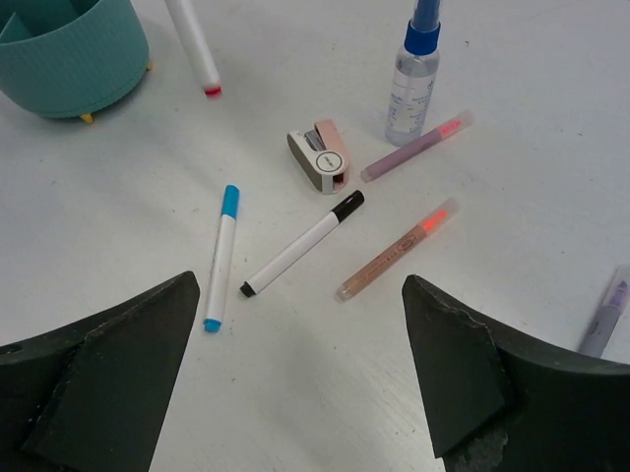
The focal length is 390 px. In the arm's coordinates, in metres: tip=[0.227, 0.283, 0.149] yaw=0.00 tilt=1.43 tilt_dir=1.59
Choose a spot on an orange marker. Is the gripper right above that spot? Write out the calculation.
Orange marker: pixel (427, 226)
Where the gripper would land: (319, 364)
Offset right in the image ≈ 0.083 m
Offset up in the image ≈ 0.100 m
Image right, in the arm's axes = (cos(yaw), sin(yaw)) = (cos(0.00), sin(0.00)) = (1.000, 0.000)
Image up, in the arm's axes = (-sin(yaw), cos(yaw)) = (0.000, 1.000)
Move = offset right · image right + offset up · image up = 0.083 · (1.000, 0.000) + 0.100 · (0.000, 1.000) = (0.083, 0.100) m
Target = tip + move = (0.227, 0.283) + (0.083, 0.100) = (0.310, 0.383) m
Distance to move = √(0.083² + 0.100²) = 0.130 m
Lined up (within 0.02 m)? 0.130 ≥ 0.02, so no
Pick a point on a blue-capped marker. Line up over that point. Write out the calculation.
Blue-capped marker: pixel (221, 261)
Where the gripper would land: (319, 364)
Offset right in the image ≈ -0.075 m
Offset up in the image ≈ 0.076 m
Image right, in the arm's axes = (cos(yaw), sin(yaw)) = (cos(0.00), sin(0.00)) = (1.000, 0.000)
Image up, in the arm's axes = (-sin(yaw), cos(yaw)) = (0.000, 1.000)
Move = offset right · image right + offset up · image up = -0.075 · (1.000, 0.000) + 0.076 · (0.000, 1.000) = (-0.075, 0.076) m
Target = tip + move = (0.227, 0.283) + (-0.075, 0.076) = (0.152, 0.359) m
Distance to move = √((-0.075)² + 0.076²) = 0.107 m
Lined up before moving (within 0.02 m)? 0.107 ≥ 0.02, so no
